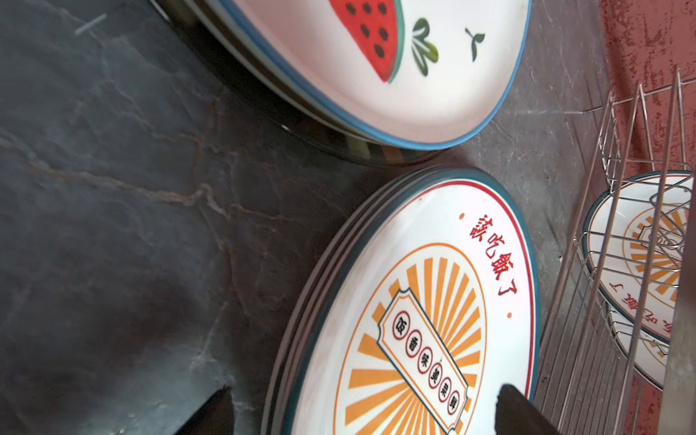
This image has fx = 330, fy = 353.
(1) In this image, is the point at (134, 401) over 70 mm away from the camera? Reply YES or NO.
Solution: YES
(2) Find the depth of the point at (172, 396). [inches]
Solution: about 4.5 in
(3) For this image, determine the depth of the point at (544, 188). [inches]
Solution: about 12.0 in
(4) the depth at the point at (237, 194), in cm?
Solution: about 12.4 cm
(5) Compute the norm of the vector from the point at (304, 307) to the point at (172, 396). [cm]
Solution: about 5.1 cm
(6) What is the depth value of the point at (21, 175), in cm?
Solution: about 8.9 cm
